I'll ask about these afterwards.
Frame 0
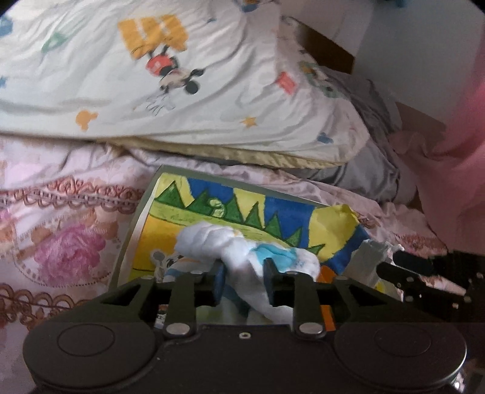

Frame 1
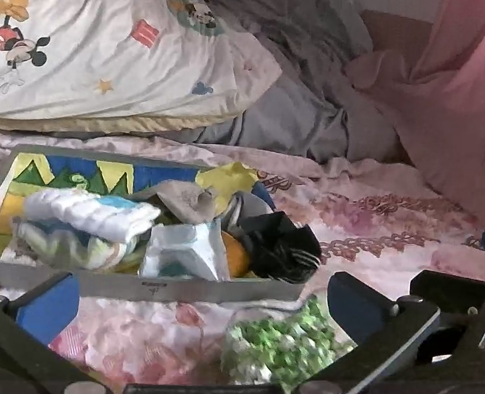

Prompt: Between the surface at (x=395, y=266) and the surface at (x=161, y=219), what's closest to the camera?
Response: surface at (x=161, y=219)

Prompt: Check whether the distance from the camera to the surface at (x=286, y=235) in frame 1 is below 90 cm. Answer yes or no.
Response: yes

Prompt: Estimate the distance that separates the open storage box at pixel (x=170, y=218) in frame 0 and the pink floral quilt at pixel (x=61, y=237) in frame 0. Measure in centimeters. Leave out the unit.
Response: 15.0

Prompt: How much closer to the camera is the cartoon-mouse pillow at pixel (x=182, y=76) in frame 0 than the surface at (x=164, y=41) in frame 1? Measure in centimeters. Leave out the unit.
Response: 31.3

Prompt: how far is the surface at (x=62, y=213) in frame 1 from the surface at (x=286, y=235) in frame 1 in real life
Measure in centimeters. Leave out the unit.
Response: 22.1

